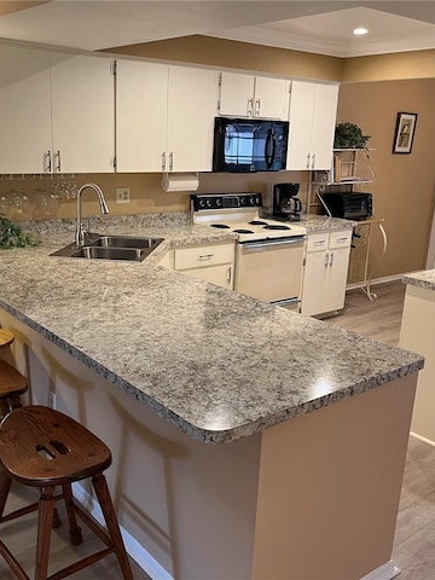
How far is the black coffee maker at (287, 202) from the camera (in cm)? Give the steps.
Edge pixels: (287, 183), (287, 221)
Real size ~ 34.1 cm
Size in pixels = 221 - 183 = 38 px
Focal length ~ 560 px
Distance = focal length * real size / size in pixels = 560 * 34.1 / 38 = 502.5 cm
